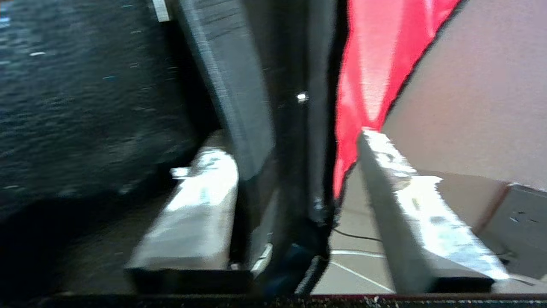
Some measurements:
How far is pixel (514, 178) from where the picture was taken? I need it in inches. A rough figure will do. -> That's 14 in.
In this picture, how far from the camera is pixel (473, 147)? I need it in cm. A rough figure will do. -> Pixel (473, 147) sits about 36 cm away.
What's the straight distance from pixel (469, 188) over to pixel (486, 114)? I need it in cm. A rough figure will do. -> It comes to 12 cm.
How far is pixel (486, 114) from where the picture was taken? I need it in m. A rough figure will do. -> 0.32 m.
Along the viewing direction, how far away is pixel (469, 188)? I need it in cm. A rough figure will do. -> 39 cm from the camera.
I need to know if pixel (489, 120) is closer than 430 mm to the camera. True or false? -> True.
